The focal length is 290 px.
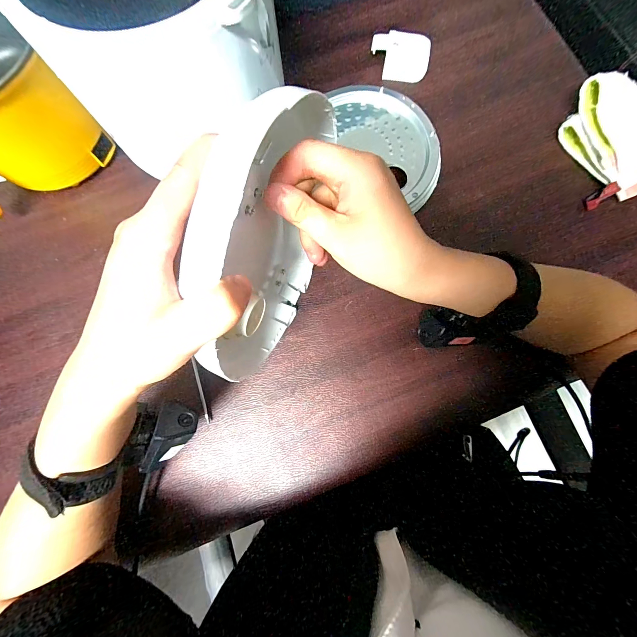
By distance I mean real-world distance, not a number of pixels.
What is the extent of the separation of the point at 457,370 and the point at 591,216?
0.882 ft

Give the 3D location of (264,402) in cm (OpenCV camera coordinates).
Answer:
(-6.0, 9.3, 32.4)

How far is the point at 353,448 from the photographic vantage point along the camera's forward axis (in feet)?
1.022

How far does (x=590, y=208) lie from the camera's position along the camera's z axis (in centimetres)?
36.3

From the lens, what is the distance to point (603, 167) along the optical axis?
36.2 cm

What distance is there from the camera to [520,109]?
0.401 m

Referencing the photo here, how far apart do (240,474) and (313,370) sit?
0.439 feet

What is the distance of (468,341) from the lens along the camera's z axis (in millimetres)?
277

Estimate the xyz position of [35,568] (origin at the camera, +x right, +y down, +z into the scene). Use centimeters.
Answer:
(-20.4, 18.0, 21.1)

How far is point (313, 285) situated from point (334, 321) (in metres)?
0.049

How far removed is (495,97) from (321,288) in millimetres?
373

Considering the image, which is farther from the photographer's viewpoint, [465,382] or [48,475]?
[465,382]

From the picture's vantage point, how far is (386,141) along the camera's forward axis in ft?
1.233

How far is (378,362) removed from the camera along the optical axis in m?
0.330

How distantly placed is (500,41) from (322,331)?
0.513 metres

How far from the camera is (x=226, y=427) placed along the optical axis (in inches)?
12.54

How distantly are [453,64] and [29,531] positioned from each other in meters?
0.687

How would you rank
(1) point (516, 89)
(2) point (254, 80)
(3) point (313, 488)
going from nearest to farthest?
(2) point (254, 80)
(3) point (313, 488)
(1) point (516, 89)

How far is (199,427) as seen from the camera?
317mm

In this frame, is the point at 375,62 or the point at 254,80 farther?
the point at 375,62

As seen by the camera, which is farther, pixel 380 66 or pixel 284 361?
pixel 380 66

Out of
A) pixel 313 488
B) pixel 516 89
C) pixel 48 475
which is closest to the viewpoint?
pixel 48 475

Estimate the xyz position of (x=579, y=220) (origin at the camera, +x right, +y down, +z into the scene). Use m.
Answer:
(0.328, -0.124, 0.367)
